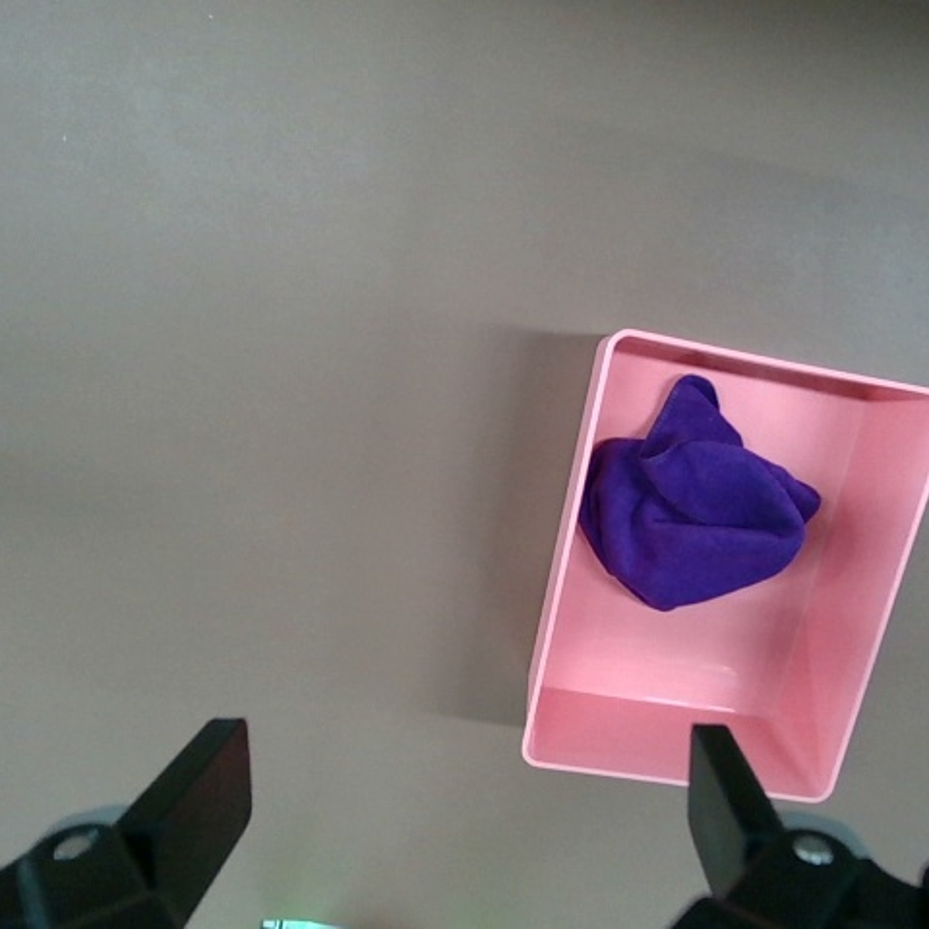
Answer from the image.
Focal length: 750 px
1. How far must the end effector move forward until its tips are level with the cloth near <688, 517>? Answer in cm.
40.8 cm
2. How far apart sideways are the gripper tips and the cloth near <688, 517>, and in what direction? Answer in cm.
Right by 13.7 cm
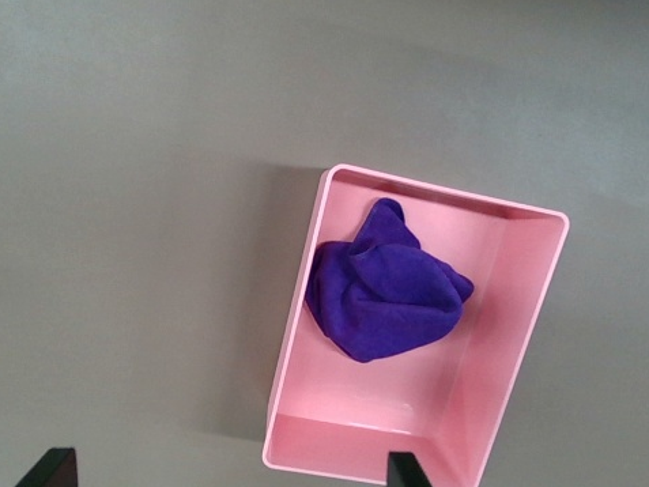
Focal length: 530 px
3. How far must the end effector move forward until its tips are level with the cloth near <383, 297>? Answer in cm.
41.1 cm
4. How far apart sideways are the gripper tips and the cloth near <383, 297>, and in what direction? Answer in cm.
Right by 13.5 cm
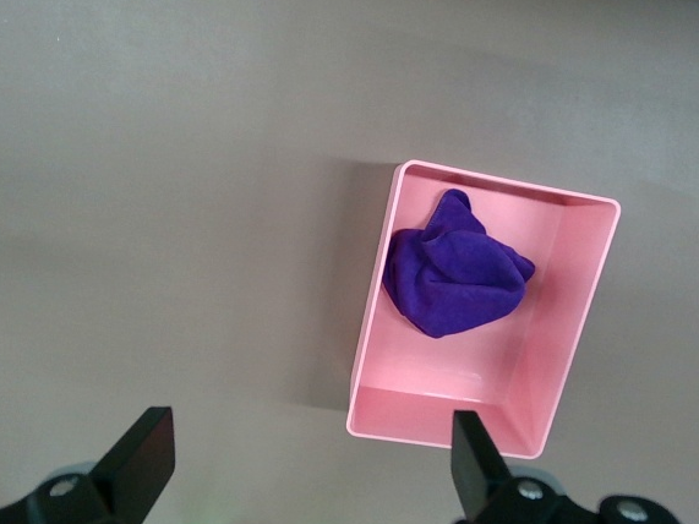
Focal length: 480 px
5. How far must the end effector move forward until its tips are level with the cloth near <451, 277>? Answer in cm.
40.5 cm
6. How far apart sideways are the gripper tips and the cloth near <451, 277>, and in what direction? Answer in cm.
Right by 13.7 cm
